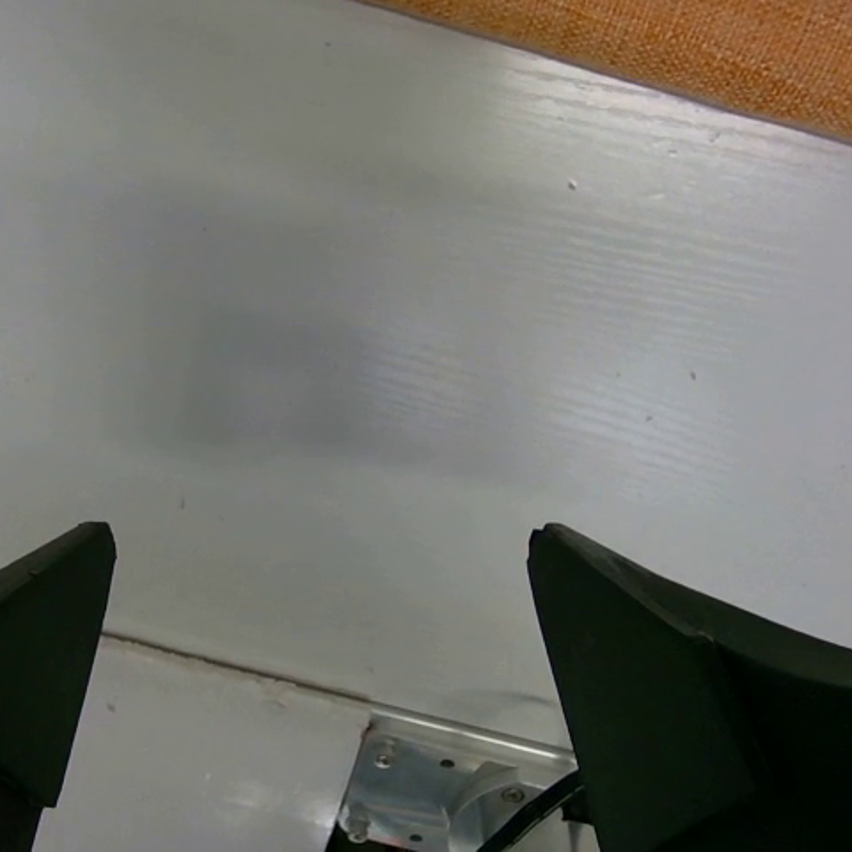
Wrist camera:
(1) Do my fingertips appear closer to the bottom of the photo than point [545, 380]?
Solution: Yes.
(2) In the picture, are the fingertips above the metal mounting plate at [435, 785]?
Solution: Yes.
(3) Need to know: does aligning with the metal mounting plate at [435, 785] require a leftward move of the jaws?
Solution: no
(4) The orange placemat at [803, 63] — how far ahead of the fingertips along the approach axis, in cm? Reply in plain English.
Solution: About 10.9 centimetres, forward only.
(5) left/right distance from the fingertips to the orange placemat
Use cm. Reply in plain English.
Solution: Approximately 12.7 centimetres to the right.
